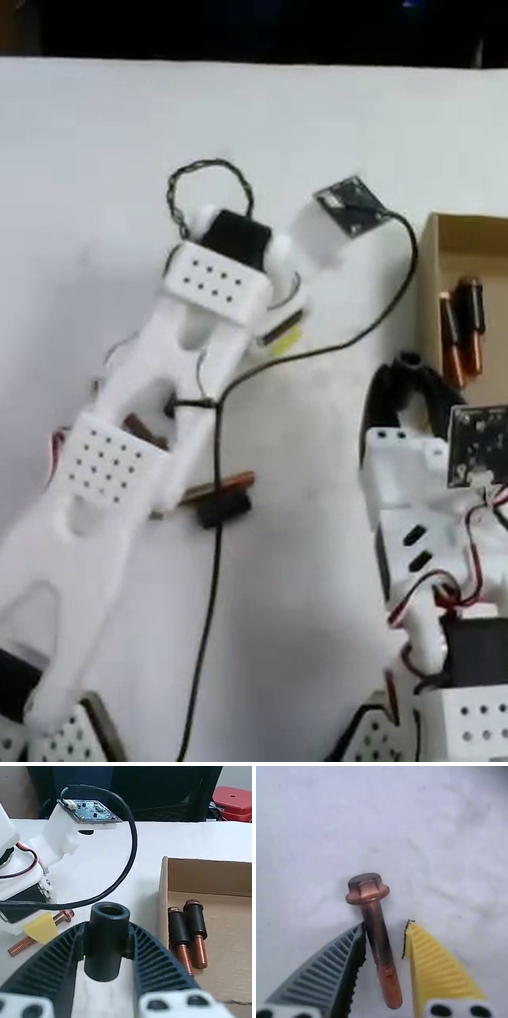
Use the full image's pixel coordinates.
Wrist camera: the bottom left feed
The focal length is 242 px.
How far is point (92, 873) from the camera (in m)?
0.352
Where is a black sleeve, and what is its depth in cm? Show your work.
Pixel: (108, 942)
Edge pixels: (108, 902), (108, 981)
Apparent span = 981 - 902 = 79 px
True span ≈ 4.4 cm
Distance = focal length × true span / apparent span = 242 × 4.4 / 79 = 13.5 cm
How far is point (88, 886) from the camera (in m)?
0.331
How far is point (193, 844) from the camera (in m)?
0.414
